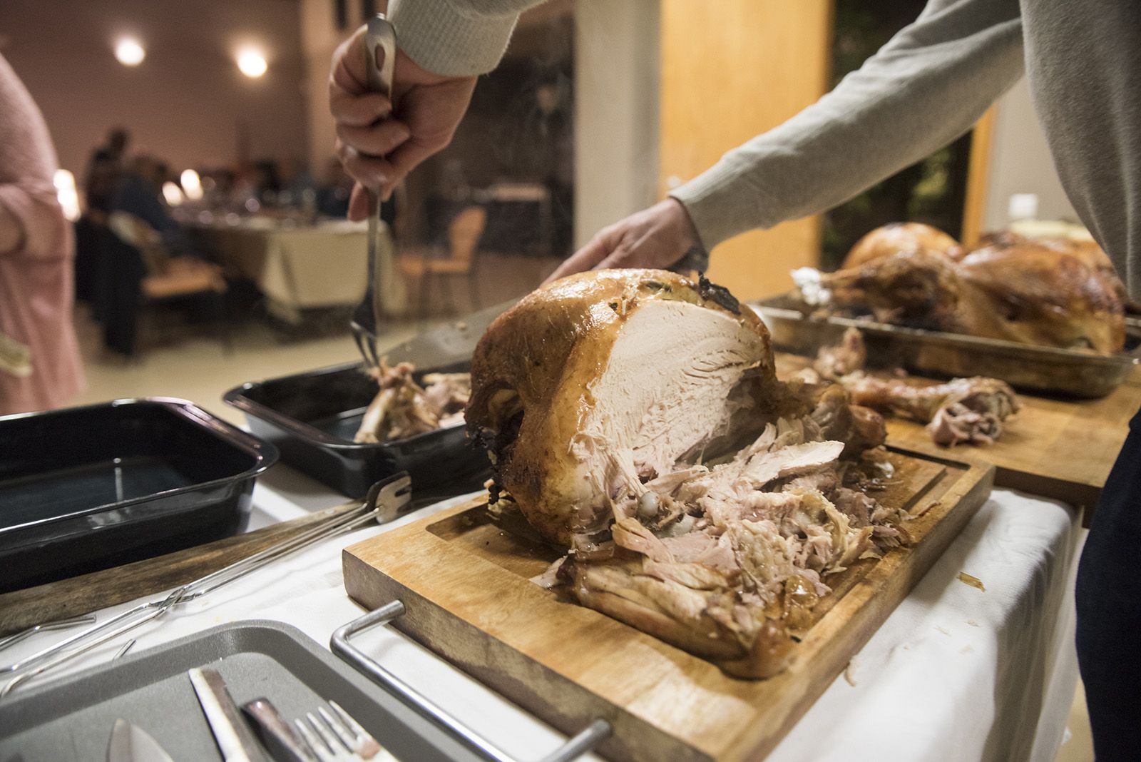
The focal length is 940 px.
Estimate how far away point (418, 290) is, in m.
4.360
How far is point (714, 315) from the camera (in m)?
1.079
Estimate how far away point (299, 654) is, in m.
0.858
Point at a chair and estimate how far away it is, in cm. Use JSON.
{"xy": [172, 270], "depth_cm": 460.3}
